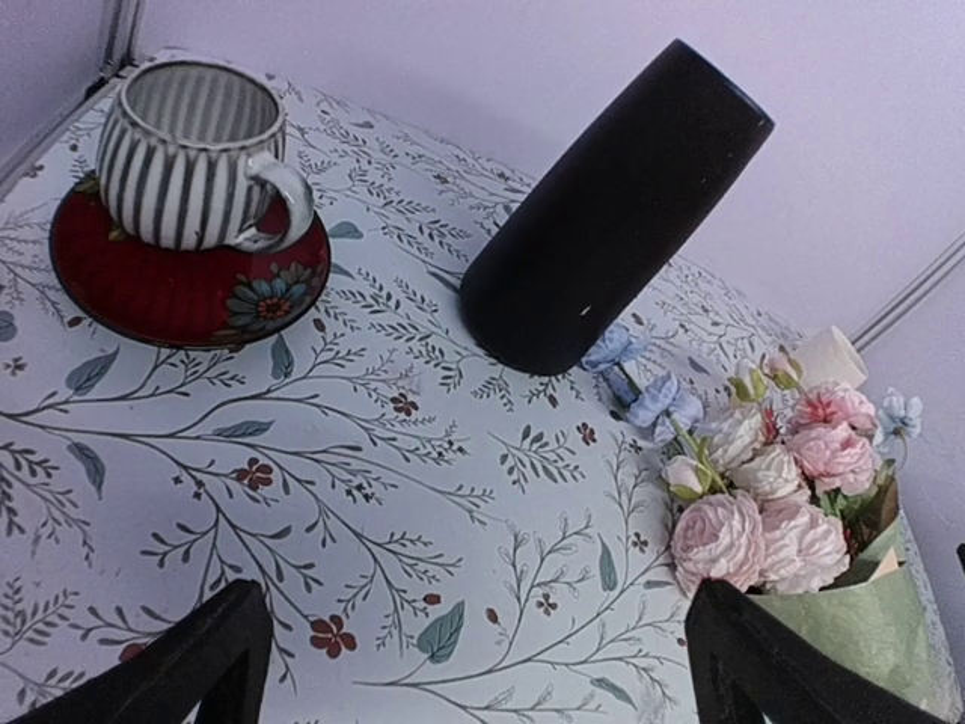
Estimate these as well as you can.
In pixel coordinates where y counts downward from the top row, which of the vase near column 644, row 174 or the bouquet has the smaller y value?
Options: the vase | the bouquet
the vase
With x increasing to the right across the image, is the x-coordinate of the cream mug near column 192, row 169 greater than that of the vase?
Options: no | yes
no
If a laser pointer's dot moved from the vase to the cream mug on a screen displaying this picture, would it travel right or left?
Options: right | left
left
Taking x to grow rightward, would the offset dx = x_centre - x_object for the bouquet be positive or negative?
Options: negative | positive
negative
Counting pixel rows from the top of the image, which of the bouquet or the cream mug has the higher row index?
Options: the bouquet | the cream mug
the bouquet
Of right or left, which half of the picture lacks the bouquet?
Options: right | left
left
